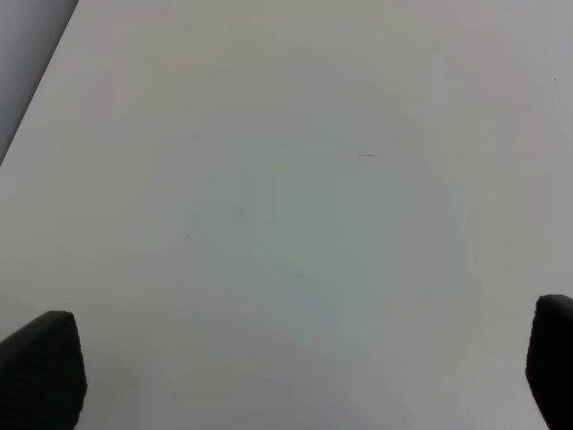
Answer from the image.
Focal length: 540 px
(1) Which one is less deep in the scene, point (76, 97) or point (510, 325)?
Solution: point (510, 325)
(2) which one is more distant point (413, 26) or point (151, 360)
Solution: point (413, 26)
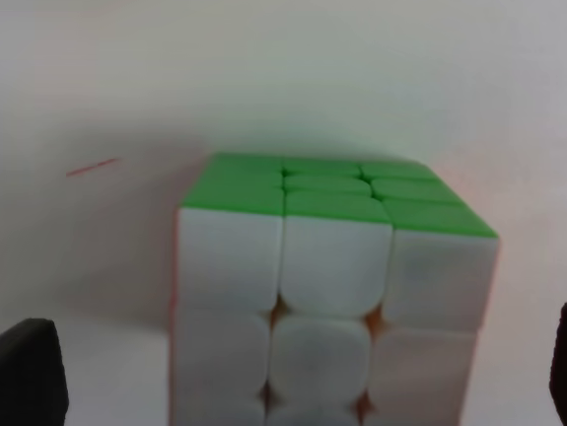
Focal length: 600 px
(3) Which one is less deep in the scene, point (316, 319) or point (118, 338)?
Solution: point (316, 319)
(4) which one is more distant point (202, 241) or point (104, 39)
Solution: point (104, 39)
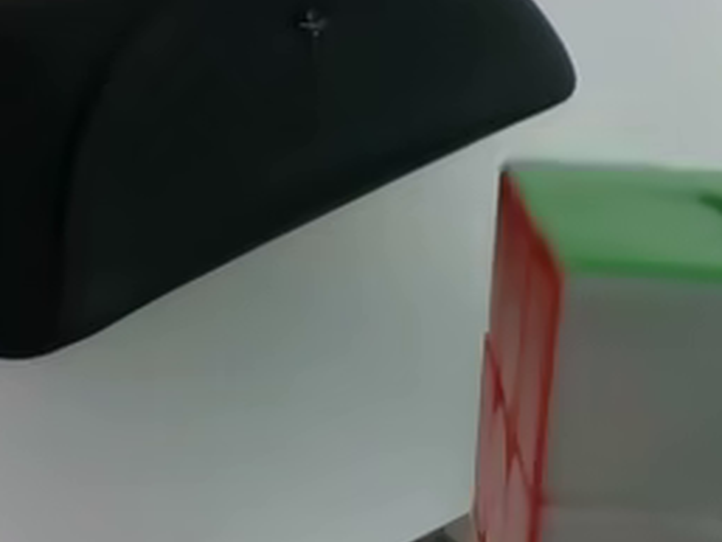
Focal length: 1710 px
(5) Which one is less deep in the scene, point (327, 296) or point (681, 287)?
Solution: point (681, 287)
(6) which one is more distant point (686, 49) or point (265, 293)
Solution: point (686, 49)
